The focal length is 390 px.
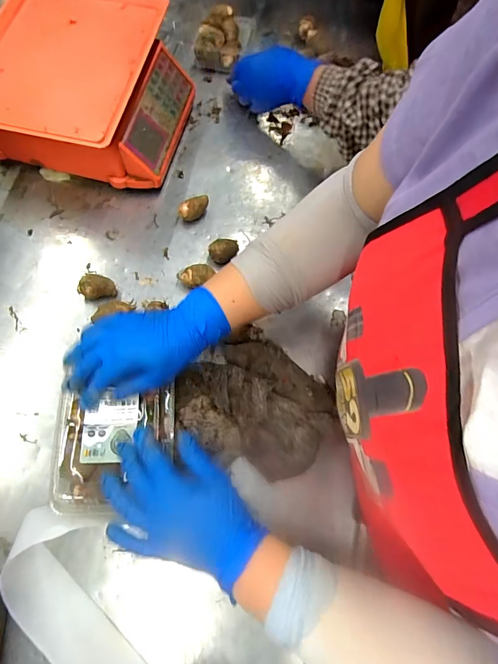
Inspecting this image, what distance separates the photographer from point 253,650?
44.6cm

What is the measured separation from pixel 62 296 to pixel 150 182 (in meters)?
0.216

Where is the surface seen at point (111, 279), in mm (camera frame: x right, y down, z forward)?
(-200, -76, 547)

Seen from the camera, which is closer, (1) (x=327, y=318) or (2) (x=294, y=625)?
(2) (x=294, y=625)

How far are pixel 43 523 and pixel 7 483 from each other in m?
0.085

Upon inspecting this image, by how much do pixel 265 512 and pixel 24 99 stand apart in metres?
0.629

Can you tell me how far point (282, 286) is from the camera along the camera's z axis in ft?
1.314

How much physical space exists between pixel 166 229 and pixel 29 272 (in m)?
0.211

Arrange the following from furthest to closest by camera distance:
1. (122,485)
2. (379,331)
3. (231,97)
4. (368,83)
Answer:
1. (231,97)
2. (368,83)
3. (122,485)
4. (379,331)

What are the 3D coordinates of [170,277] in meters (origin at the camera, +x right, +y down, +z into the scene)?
(-0.117, -0.081, 0.558)

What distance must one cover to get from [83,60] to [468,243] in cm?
58.9

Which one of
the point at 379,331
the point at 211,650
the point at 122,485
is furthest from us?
the point at 211,650

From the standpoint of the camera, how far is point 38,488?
45.3cm

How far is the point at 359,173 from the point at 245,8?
64.0 centimetres

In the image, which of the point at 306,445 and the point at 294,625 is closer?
the point at 294,625

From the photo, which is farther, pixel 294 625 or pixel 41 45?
pixel 41 45

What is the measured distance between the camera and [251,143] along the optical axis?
64.7 cm

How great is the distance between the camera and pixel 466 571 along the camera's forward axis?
8.46 inches

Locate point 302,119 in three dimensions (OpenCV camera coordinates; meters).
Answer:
(0.090, -0.369, 0.671)

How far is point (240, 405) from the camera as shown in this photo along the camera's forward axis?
47.4 cm

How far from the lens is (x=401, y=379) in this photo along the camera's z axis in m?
0.246

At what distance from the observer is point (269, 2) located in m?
0.728

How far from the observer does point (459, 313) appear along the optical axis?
8.73 inches
